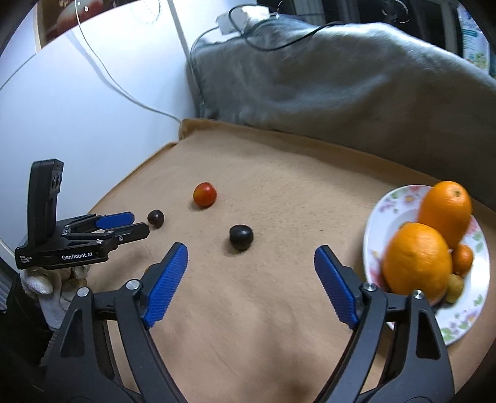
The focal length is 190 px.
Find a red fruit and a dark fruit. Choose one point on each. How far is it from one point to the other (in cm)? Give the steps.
Red fruit: at (205, 193), depth ≈ 24.8 cm
Dark fruit: at (240, 234), depth ≈ 19.2 cm
Gap in the image plane ≈ 6.4 cm
Depth gap = 24.8 − 19.2 = 5.6 cm
Total distance = √(gap in the image plane² + depth gap²) = √(6.4² + 5.6²) = 8.5 cm
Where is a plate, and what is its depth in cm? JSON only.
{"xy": [398, 207], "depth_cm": 16.1}
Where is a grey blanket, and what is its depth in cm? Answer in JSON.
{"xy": [372, 88], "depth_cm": 16.3}
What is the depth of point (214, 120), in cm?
38.9
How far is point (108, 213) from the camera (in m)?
0.29
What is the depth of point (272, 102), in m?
0.28
